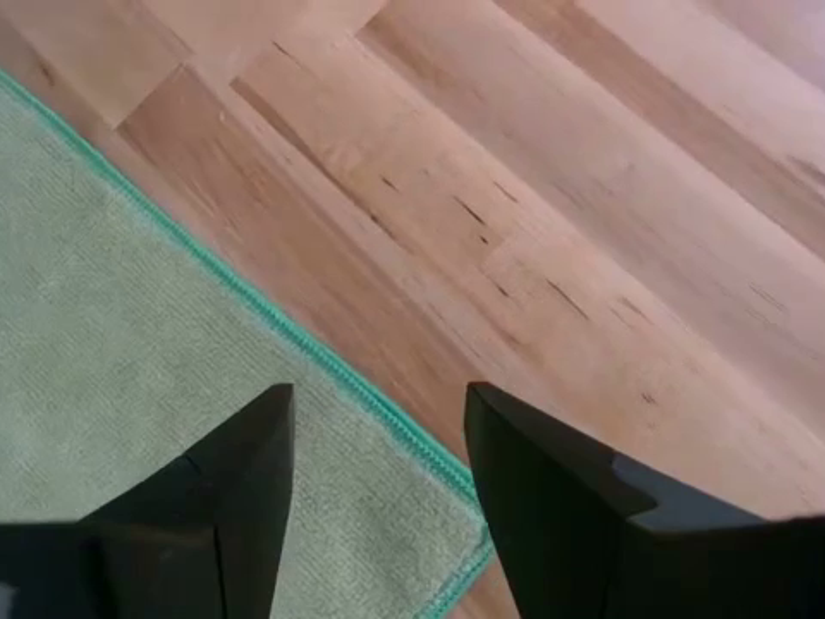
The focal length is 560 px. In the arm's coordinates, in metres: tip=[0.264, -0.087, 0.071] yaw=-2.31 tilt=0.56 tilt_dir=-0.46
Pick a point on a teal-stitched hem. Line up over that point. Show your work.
Teal-stitched hem: at (432, 454)
Going straight down, the gripper lands at: (408, 411)
Error right in the picture: about 0.008 m
Error up in the picture: about -0.015 m
Picture right, in the arm's axes = (cos(yaw), sin(yaw)) = (cos(-2.31), sin(-2.31)) = (-0.674, -0.739)
Picture up, in the arm's axes = (-sin(yaw), cos(yaw)) = (0.739, -0.674)
Move = error right * picture right + error up * picture up = 0.008 * (-0.674, -0.739) + (-0.015) * (0.739, -0.674) = (-0.016, 0.004) m
New position = tip + move = (0.264, -0.087) + (-0.016, 0.004) = (0.248, -0.083) m
Length of the move = sqrt((-0.016)^2 + 0.004^2) = 0.016 m
Lined up before moving (within 0.02 m)? 0.016 < 0.02, so yes
